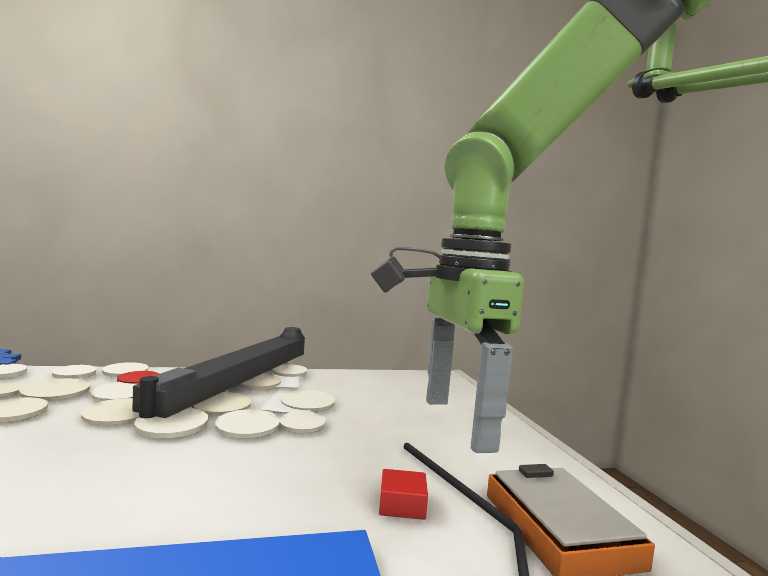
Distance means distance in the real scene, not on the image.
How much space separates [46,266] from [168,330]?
1.507 feet

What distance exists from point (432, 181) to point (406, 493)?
1.596m

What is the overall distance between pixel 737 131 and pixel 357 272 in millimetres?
1590

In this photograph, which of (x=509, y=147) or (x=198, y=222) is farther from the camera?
(x=198, y=222)

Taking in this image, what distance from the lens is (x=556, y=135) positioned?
15.27 inches

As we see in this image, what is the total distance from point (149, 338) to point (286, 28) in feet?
4.178

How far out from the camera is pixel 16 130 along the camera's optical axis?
155.4cm

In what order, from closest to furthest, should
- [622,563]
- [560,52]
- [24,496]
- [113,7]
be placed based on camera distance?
[560,52] < [622,563] < [24,496] < [113,7]

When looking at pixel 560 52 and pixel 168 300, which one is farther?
pixel 168 300

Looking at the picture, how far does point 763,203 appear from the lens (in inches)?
66.19

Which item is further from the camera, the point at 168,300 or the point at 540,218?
the point at 540,218

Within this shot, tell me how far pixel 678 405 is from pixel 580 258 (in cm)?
75.2

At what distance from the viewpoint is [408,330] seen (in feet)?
6.458

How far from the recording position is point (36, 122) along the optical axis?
1565mm

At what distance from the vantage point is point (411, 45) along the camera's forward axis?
1838 mm

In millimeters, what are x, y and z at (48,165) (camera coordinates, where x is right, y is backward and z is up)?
(-1161, -1587, 424)

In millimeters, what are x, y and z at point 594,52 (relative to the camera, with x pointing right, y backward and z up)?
(167, -364, 187)

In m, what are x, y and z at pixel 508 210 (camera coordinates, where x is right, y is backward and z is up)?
(0.548, -2.018, 0.341)

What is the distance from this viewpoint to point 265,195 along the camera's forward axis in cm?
176.9

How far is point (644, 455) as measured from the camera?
2138 millimetres

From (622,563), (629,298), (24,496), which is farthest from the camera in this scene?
(629,298)

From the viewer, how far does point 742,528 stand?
66.56 inches

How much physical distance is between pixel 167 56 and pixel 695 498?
266.6cm
